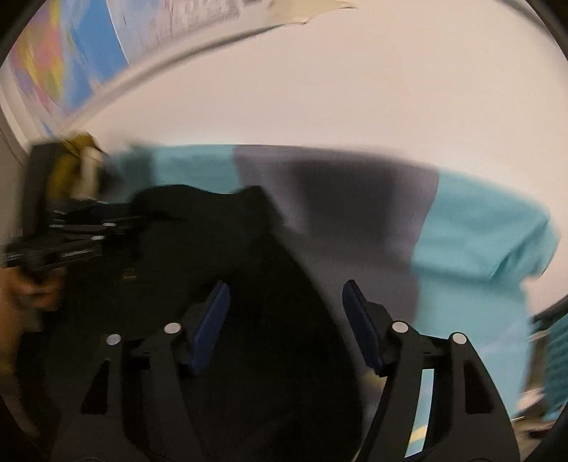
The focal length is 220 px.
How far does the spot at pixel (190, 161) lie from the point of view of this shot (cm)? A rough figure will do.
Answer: I'd estimate 24 cm.
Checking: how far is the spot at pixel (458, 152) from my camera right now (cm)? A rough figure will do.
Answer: Estimated at 12 cm.
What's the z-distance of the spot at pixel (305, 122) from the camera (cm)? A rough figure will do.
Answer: Roughly 17 cm.
